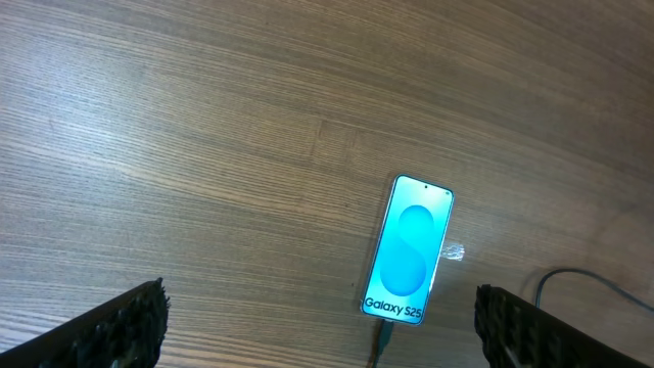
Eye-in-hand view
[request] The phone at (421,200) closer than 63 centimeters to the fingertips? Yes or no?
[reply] Yes
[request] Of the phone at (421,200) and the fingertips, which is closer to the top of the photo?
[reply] The phone at (421,200)
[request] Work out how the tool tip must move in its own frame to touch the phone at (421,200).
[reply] 9.8 centimeters to the right; 9.5 centimeters down; 23.3 centimeters forward
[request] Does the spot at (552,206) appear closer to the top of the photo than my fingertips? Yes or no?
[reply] Yes
